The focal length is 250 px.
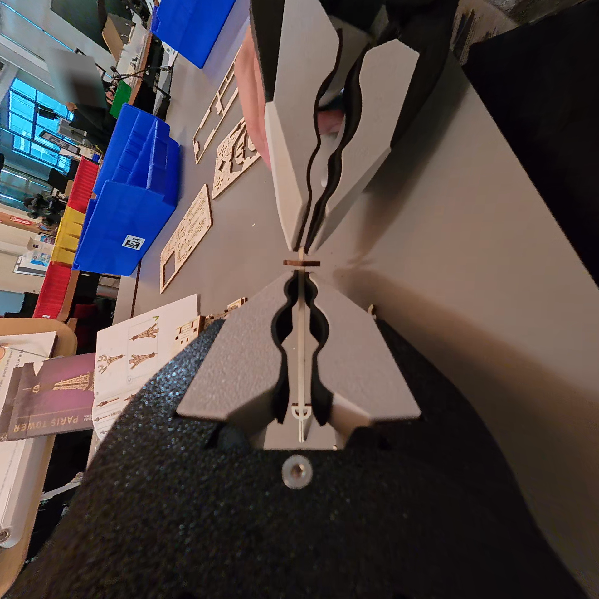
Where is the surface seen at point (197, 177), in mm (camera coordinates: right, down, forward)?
(-166, -198, 407)

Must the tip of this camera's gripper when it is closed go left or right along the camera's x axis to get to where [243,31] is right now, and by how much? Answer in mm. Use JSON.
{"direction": "left", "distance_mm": 91}

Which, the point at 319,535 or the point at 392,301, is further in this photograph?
the point at 392,301

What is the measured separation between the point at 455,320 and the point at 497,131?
91 millimetres

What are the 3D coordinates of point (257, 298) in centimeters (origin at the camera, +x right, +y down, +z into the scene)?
(-1.8, 0.0, 11.0)

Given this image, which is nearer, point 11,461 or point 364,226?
point 364,226

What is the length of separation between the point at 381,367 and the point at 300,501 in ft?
0.141

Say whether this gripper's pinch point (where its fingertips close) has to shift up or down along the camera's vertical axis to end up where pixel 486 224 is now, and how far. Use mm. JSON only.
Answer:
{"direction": "up", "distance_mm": 20}

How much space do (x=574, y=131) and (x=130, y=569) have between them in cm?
24.2

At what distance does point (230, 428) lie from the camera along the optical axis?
0.061m

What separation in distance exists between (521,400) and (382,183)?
13.0 cm

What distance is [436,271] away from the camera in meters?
0.124

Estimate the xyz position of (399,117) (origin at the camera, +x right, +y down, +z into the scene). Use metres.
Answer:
(0.047, -0.086, 0.118)

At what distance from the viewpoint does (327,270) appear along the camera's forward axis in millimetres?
173

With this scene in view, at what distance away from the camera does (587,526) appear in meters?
0.077

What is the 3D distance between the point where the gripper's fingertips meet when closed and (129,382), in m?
0.270

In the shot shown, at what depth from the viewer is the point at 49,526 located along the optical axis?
3.830ft

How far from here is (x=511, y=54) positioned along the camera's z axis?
6.81 inches

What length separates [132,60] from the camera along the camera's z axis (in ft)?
9.061

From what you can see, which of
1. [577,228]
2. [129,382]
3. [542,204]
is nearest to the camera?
[542,204]

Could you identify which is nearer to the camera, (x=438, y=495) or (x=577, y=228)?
(x=438, y=495)

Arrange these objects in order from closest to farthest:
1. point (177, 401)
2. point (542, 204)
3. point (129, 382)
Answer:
point (177, 401), point (542, 204), point (129, 382)

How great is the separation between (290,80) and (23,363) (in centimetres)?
49.1

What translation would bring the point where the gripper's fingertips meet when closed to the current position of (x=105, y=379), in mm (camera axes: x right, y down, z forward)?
(-239, 114, 157)

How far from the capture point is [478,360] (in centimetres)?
10.5

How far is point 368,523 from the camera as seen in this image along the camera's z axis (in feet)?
0.143

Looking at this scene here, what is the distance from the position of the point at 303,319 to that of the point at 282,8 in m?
0.133
